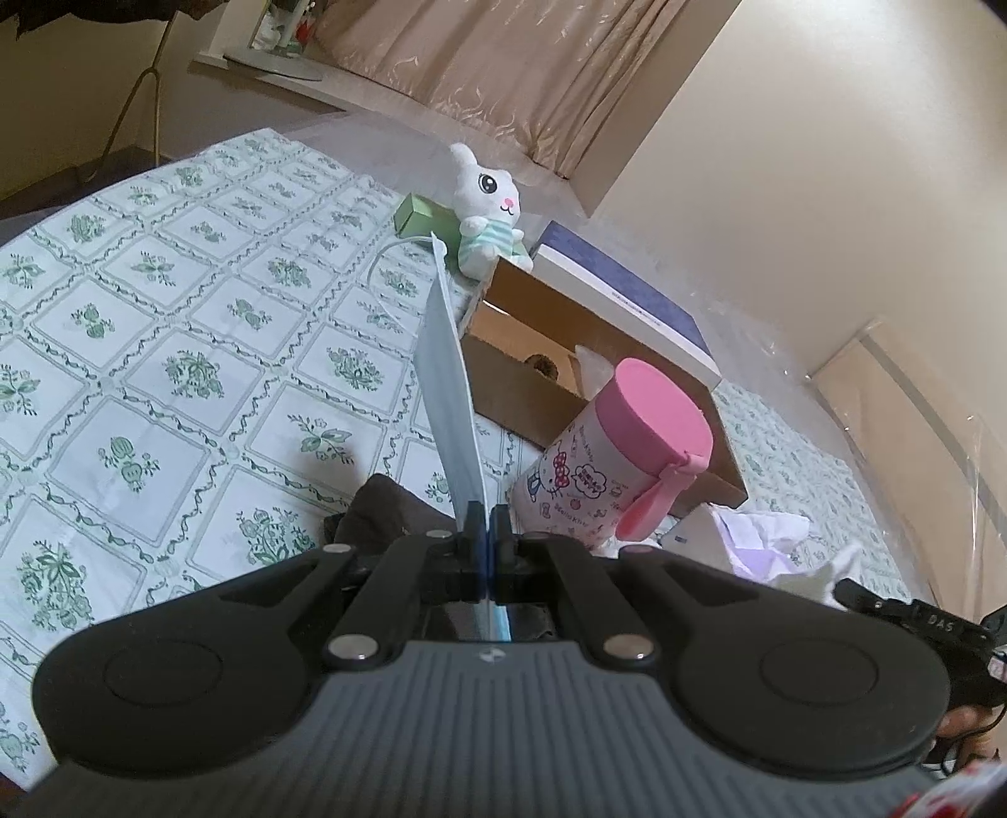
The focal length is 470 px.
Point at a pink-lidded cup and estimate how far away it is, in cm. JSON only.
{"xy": [615, 467], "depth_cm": 29.3}
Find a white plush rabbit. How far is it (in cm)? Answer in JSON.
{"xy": [488, 213], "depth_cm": 56.6}
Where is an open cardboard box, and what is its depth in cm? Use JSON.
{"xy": [522, 370], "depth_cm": 37.8}
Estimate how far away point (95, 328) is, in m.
0.243
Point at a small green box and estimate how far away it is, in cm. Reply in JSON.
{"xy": [423, 213], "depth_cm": 58.7}
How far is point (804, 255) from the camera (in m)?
1.411
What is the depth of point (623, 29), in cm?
151.0
